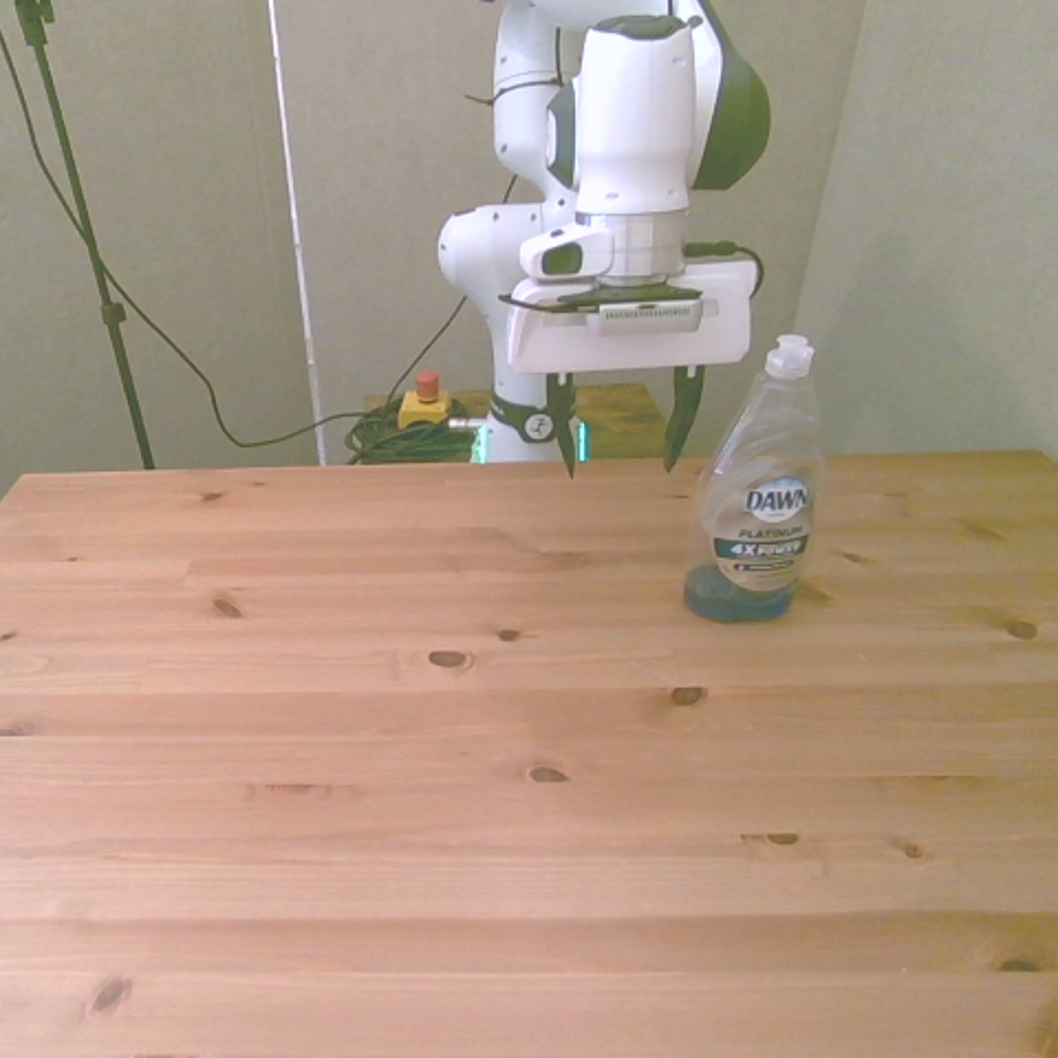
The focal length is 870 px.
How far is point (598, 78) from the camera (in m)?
0.62
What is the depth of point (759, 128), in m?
0.70
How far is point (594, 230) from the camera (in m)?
0.66
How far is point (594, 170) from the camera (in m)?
0.65
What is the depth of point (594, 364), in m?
0.72
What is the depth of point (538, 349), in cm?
71.5
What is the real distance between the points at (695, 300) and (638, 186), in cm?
11.0
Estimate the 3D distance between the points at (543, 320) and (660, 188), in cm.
13.0
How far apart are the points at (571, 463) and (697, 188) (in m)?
0.25
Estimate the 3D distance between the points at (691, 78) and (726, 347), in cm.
20.4
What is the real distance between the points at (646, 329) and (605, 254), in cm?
7.9
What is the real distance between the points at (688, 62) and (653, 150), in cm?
6.2
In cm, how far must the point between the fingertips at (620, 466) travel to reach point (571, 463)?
4.7
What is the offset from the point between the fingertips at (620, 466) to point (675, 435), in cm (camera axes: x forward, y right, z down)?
-2.7, 4.1, -2.5
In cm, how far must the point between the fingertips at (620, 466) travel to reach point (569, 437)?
6.0
